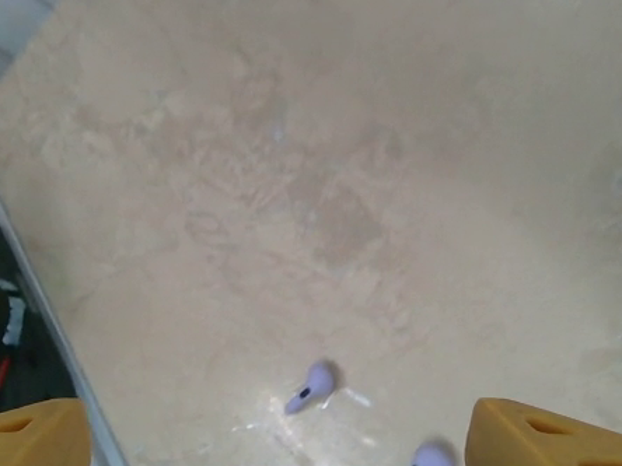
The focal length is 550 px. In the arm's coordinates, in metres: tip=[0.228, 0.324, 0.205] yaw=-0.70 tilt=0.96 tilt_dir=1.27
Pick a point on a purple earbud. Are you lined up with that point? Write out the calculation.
Purple earbud: at (320, 382)
Going straight down, the gripper lands at: (487, 446)
Offset right in the picture ≈ -0.078 m
Offset up in the picture ≈ 0.032 m
Picture right, in the arm's axes = (cos(yaw), sin(yaw)) = (cos(-0.70), sin(-0.70)) = (0.765, -0.644)
Picture up, in the arm's axes = (-sin(yaw), cos(yaw)) = (0.644, 0.765)
Move = offset right × picture right + offset up × picture up = -0.078 × (0.765, -0.644) + 0.032 × (0.644, 0.765) = (-0.039, 0.075) m
Target = tip + move = (0.228, 0.324) + (-0.039, 0.075) = (0.189, 0.399) m
Length of the move = √((-0.039)² + 0.075²) = 0.085 m
Lined up (within 0.02 m)? 0.085 ≥ 0.02, so no
